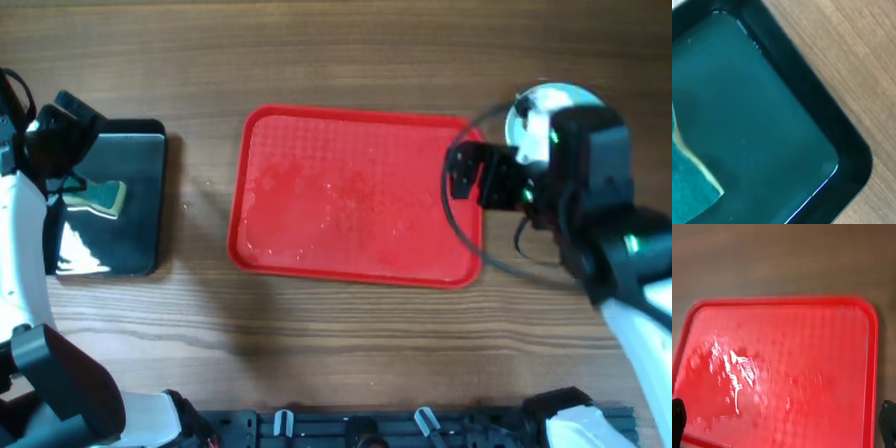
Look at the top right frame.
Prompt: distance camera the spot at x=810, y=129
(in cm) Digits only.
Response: 28.3

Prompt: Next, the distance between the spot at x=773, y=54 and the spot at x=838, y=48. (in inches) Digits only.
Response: 2.8

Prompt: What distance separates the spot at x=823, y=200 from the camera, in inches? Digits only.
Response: 10.6

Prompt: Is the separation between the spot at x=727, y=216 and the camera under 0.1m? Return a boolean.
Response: false

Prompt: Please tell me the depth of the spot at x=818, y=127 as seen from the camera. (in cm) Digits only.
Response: 28.5

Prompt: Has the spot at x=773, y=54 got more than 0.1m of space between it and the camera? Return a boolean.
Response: true

